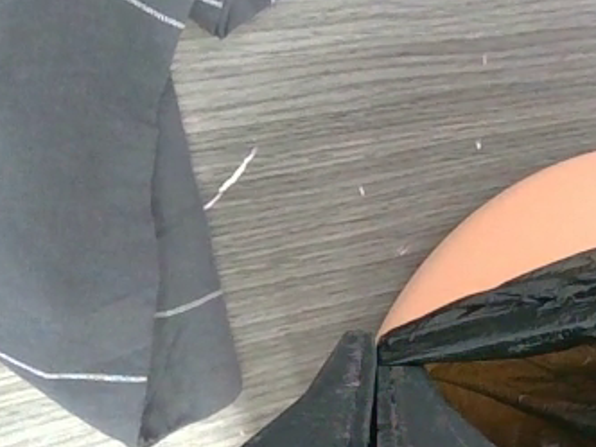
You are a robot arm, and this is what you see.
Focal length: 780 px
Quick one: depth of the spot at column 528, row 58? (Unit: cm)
~25.1 cm
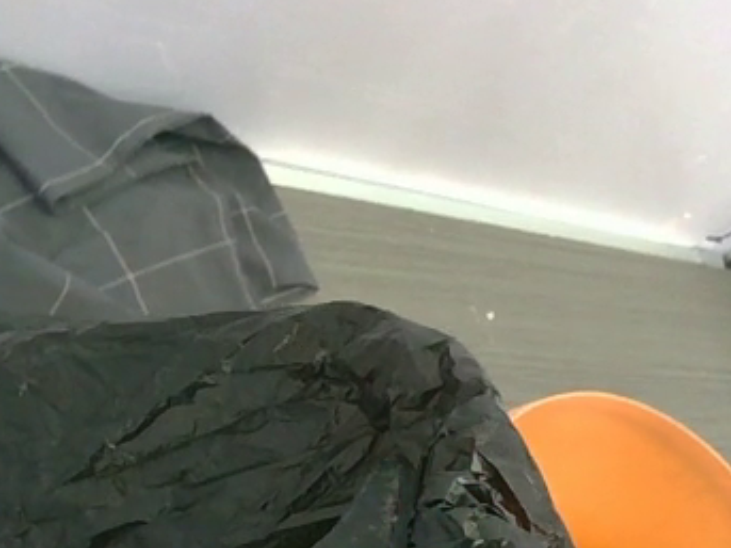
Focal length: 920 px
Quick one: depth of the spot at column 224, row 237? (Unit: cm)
~71.6 cm
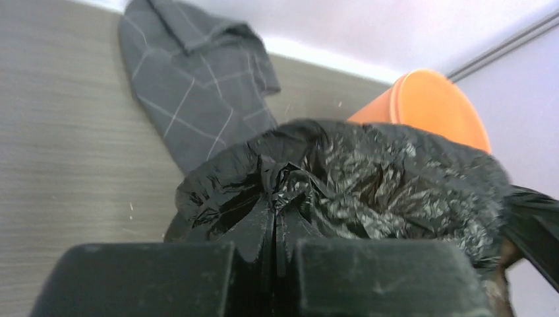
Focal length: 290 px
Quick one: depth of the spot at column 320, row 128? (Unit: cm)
~18.3 cm
